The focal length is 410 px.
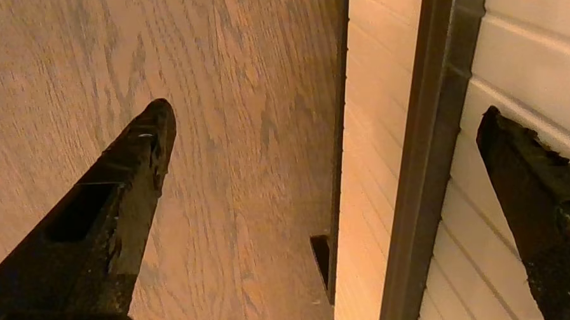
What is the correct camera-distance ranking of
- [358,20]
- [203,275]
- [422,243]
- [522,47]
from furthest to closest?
[203,275], [358,20], [422,243], [522,47]

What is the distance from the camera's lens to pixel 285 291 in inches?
22.56

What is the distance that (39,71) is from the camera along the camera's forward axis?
359mm

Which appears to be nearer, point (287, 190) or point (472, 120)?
point (472, 120)

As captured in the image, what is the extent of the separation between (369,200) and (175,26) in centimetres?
22.7

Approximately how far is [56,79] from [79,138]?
62mm

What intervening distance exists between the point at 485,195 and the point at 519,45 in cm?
4.8

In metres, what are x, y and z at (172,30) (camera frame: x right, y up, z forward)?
(-0.100, 0.115, 0.358)

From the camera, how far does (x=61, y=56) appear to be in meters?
0.35

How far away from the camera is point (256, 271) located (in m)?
0.54

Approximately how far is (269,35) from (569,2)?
304 mm

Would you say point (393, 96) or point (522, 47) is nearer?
point (522, 47)

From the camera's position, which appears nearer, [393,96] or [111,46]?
[393,96]

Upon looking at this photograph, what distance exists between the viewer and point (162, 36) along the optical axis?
35.9cm

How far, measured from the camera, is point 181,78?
383mm

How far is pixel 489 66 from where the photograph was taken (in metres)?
0.12

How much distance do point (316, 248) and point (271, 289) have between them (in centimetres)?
9.7

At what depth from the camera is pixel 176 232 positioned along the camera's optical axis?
1.585 ft

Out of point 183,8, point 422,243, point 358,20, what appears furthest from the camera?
point 183,8

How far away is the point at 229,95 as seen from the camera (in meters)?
0.40

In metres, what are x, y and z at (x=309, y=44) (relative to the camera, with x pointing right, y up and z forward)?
(0.023, 0.110, 0.386)

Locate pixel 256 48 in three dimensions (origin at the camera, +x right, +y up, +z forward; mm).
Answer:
(-27, 105, 379)

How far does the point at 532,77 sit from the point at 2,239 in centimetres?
51.5
